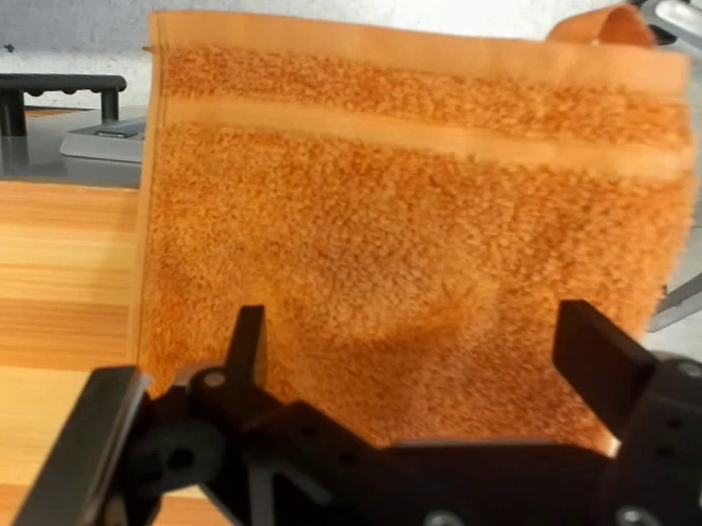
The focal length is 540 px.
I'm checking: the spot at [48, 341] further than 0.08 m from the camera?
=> Yes.
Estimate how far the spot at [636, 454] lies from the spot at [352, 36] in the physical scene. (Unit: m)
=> Best guess: 0.138 m.
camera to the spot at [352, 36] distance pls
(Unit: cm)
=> The camera is 16.8 cm from the spot at [352, 36].
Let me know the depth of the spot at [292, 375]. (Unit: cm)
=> 18.4 cm or so.
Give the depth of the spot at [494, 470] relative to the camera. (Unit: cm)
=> Approximately 8.8 cm.
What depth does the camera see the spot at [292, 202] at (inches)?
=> 6.9 in from the camera.
